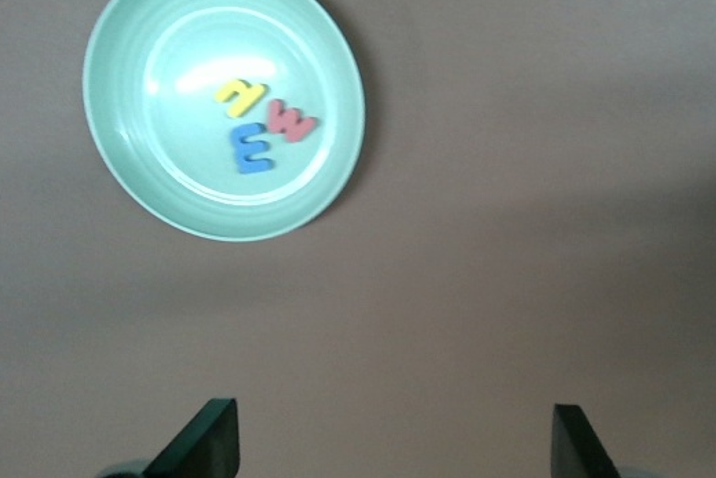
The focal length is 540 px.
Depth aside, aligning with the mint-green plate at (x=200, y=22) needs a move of 6 inches left and 8 inches up.
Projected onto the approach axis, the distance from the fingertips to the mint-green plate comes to 9 inches.
